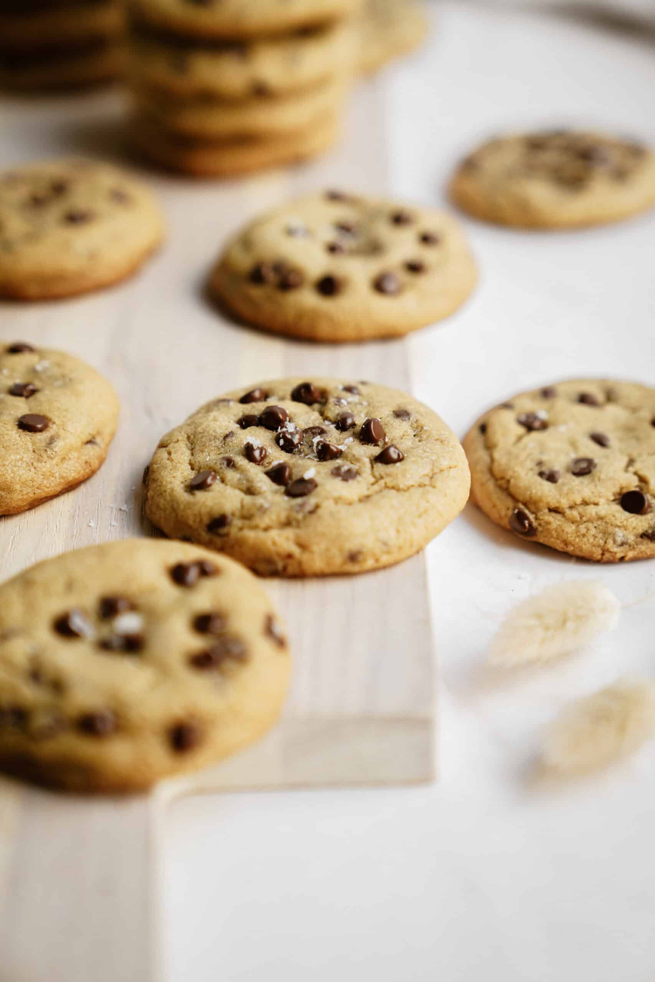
### Out of the surface at 633,763 and the surface at 475,313, which is closer in?
surface at 633,763

### How far away from the viewer does the round cookie at 310,475 sit in cm?
36.5

### At what distance from the camera does the surface at 68,219 appear in cm?
47.6

### What's the depth of the surface at 361,335 in this frame in cm?
44.2

